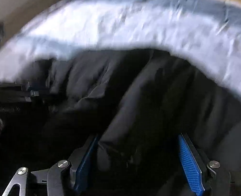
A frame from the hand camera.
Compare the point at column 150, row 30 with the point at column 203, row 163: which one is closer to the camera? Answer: The point at column 203, row 163 is closer.
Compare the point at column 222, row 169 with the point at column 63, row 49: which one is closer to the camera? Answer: The point at column 222, row 169 is closer.
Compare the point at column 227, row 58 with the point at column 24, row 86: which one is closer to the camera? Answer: The point at column 24, row 86 is closer.
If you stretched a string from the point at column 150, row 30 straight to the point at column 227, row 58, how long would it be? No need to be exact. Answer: Looks like 224 mm.
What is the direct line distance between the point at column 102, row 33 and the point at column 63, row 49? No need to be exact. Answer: Roughly 127 mm.
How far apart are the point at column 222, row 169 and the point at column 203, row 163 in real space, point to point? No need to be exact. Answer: It's about 12 mm.
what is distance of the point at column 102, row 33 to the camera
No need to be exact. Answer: Roughly 408 mm.
